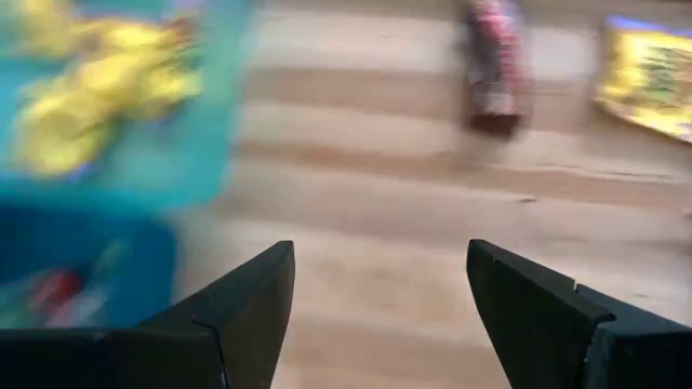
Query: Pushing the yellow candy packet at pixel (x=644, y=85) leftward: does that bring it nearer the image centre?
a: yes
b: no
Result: a: yes
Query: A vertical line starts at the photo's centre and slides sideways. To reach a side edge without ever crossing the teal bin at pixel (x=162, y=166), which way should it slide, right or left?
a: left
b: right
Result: b: right
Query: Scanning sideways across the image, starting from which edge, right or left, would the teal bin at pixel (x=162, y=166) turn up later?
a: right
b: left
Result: a: right
